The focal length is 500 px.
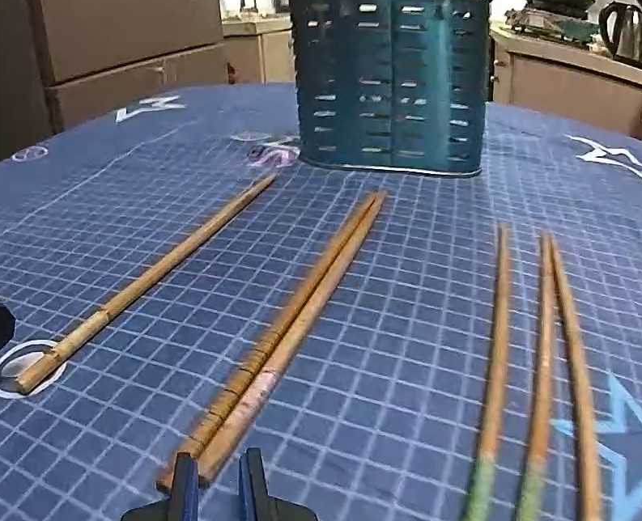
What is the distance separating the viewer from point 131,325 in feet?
0.659

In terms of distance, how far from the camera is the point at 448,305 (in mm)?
218

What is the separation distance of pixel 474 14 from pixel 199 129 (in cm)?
29.9

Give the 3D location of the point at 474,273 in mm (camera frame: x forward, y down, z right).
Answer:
(244, 5, 77)

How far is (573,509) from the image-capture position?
0.411ft

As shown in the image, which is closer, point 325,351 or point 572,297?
point 325,351

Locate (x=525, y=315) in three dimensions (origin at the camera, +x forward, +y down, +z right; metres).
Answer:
(0.213, 0.021, 0.094)

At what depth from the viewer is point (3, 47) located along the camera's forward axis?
0.734m

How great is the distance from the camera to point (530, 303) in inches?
8.72

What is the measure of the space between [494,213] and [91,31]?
0.799m

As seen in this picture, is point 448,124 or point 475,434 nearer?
point 475,434

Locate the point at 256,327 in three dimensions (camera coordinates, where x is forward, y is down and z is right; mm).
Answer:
(202, 27, -26)

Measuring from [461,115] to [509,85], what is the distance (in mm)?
1230

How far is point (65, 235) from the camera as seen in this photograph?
283 mm

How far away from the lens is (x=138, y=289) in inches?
8.63

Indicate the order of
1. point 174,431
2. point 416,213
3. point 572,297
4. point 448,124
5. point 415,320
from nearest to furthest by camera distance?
point 174,431, point 415,320, point 572,297, point 416,213, point 448,124

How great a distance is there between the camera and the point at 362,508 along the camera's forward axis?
12.8cm

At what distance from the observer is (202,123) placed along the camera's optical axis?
20.32 inches

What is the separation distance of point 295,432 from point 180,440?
37mm

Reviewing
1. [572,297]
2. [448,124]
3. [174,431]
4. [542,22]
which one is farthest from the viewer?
[542,22]

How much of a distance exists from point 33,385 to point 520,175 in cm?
36.9

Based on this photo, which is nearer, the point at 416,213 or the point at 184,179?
the point at 416,213

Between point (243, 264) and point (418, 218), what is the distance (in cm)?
11.6
